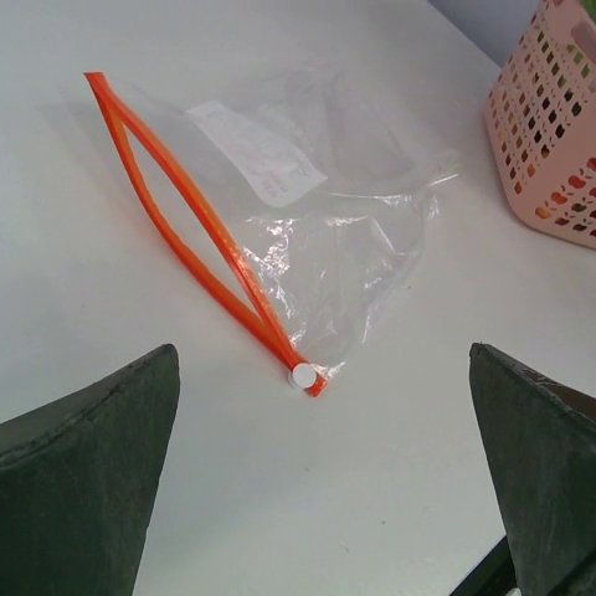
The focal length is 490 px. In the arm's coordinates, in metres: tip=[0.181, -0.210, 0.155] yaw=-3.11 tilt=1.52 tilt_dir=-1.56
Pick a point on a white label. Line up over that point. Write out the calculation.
White label: at (273, 167)
Going straight down, the gripper lands at: (234, 488)
Gap right in the picture ~ -0.007 m (measured in the arm's xy plane; from this camera angle, the point appears right of the landing spot)
Gap up in the picture ~ 0.185 m
Picture right, in the arm's axes = (cos(yaw), sin(yaw)) = (cos(-3.11), sin(-3.11)) = (-1.000, -0.032)
Picture up, in the arm's axes = (-sin(yaw), cos(yaw)) = (0.032, -1.000)
Move = gap right * picture right + gap up * picture up = -0.007 * (-1.000, -0.032) + 0.185 * (0.032, -1.000) = (0.013, -0.185) m
Goal = tip + move = (0.181, -0.210) + (0.013, -0.185) = (0.194, -0.395) m
Length of the move = sqrt(0.013**2 + (-0.185)**2) = 0.185 m
Lined up to begin with (within 0.02 m)? 0.185 >= 0.02, so no
